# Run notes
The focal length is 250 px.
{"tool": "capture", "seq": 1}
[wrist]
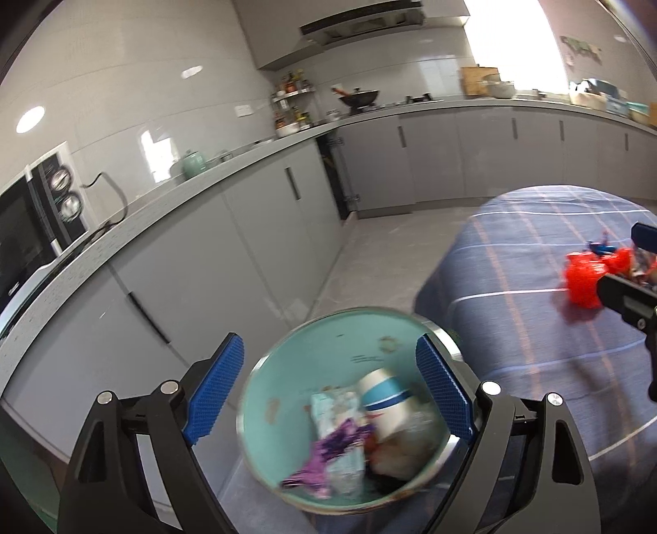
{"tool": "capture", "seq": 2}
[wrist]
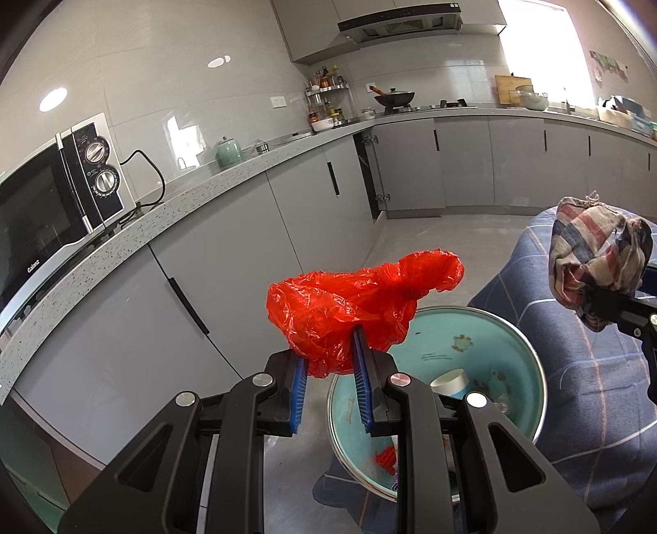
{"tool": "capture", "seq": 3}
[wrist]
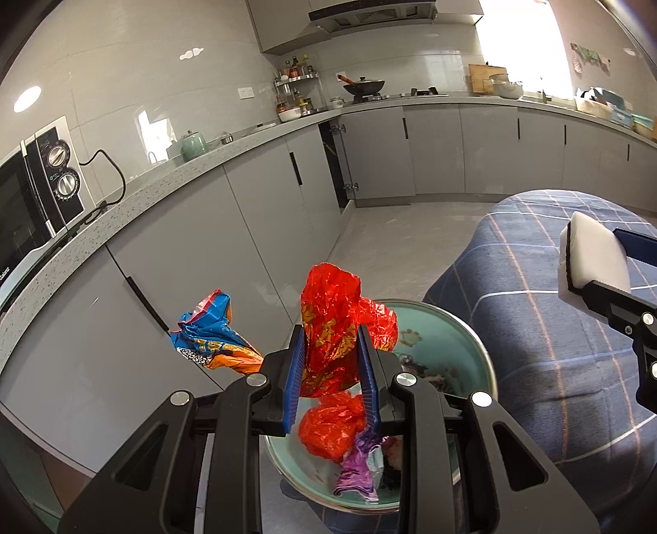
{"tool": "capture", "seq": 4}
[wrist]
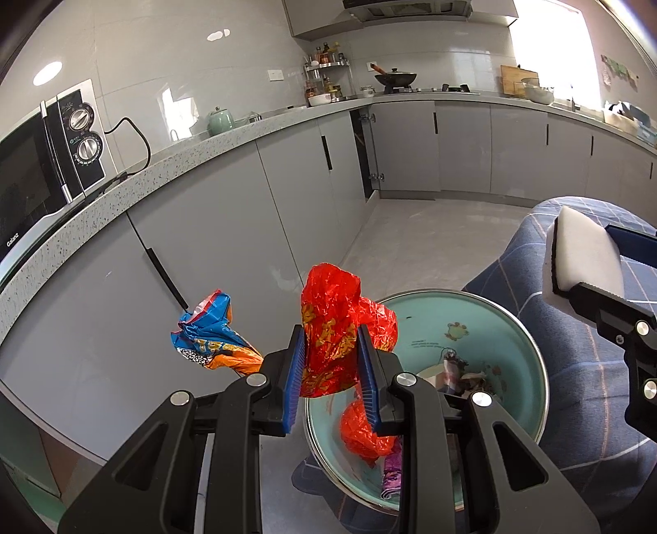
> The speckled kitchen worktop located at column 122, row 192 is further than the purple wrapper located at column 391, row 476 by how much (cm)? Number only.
13.3
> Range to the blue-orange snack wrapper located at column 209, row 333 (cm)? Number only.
13.6
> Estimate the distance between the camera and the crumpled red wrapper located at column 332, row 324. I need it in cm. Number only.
10.8
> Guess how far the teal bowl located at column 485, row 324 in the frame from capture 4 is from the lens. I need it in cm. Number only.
22.9
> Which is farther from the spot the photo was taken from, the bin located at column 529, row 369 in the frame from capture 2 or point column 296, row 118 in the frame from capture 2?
point column 296, row 118 in the frame from capture 2
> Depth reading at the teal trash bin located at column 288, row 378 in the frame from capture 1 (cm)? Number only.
29.1
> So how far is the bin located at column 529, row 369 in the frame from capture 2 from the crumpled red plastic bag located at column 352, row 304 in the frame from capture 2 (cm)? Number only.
21.5
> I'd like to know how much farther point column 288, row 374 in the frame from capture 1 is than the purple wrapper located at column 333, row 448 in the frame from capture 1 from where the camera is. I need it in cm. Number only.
6.6
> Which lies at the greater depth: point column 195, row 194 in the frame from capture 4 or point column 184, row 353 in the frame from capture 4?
point column 195, row 194 in the frame from capture 4
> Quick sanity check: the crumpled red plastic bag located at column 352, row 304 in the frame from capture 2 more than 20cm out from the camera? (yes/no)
no
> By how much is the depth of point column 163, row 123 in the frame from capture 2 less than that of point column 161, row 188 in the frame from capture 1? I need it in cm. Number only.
17.4
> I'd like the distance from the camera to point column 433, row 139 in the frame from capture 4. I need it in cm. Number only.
141.2
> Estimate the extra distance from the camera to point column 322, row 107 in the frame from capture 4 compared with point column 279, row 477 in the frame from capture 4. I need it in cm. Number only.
28.3
